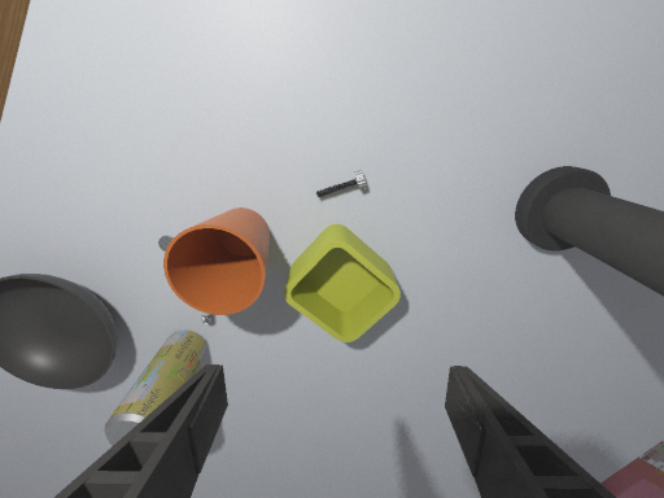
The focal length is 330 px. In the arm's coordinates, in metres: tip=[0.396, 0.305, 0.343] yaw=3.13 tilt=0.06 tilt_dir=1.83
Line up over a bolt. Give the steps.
Bolt: at (344, 184)
Where the gripper would land: (331, 191)
Error right in the image: about 0.013 m
Error up in the image: about 0.008 m
Image right, in the arm's axes = (cos(yaw), sin(yaw)) = (cos(3.13), sin(3.13)) = (-1.000, 0.012)
Image up, in the arm's axes = (-sin(yaw), cos(yaw)) = (-0.012, -1.000)
Move = error right * image right + error up * image up = 0.013 * (-1.000, 0.012) + 0.008 * (-0.012, -1.000) = (-0.013, -0.008) m
Goal = tip + move = (0.396, 0.305) + (-0.013, -0.008) = (0.383, 0.297) m
Distance to move = sqrt((-0.013)^2 + (-0.008)^2) = 0.015 m
Already lined up (within 0.02 m)? 0.015 < 0.02, so yes
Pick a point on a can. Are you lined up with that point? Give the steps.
Can: at (157, 381)
Where the gripper would land: (331, 191)
Error right in the image: about -0.180 m
Error up in the image: about -0.179 m
Image right, in the arm's axes = (cos(yaw), sin(yaw)) = (cos(3.13), sin(3.13)) = (-1.000, 0.012)
Image up, in the arm's axes = (-sin(yaw), cos(yaw)) = (-0.012, -1.000)
Move = error right * image right + error up * image up = -0.180 * (-1.000, 0.012) + (-0.179) * (-0.012, -1.000) = (0.182, 0.177) m
Goal = tip + move = (0.396, 0.305) + (0.182, 0.177) = (0.578, 0.482) m
Distance to move = sqrt(0.182^2 + 0.177^2) = 0.254 m
Lined up (within 0.02 m)? 0.254 >= 0.02, so no
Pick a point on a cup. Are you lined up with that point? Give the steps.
Cup: at (219, 262)
Where the gripper would land: (331, 191)
Error right in the image: about -0.120 m
Error up in the image: about -0.071 m
Image right, in the arm's axes = (cos(yaw), sin(yaw)) = (cos(3.13), sin(3.13)) = (-1.000, 0.012)
Image up, in the arm's axes = (-sin(yaw), cos(yaw)) = (-0.012, -1.000)
Move = error right * image right + error up * image up = -0.120 * (-1.000, 0.012) + (-0.071) * (-0.012, -1.000) = (0.121, 0.070) m
Goal = tip + move = (0.396, 0.305) + (0.121, 0.070) = (0.517, 0.375) m
Distance to move = sqrt(0.121^2 + 0.070^2) = 0.140 m
Lined up (within 0.02 m)? 0.140 >= 0.02, so no
